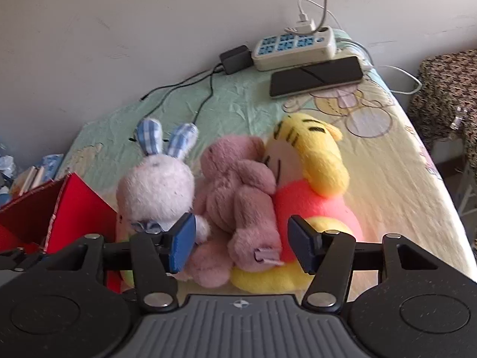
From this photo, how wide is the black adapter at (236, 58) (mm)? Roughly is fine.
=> 67 millimeters
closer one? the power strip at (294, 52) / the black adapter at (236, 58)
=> the power strip
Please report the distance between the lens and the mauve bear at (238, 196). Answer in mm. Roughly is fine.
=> 236 millimeters
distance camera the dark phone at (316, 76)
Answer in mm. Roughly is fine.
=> 457 millimeters
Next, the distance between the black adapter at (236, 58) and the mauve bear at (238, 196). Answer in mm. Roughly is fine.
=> 408 millimeters
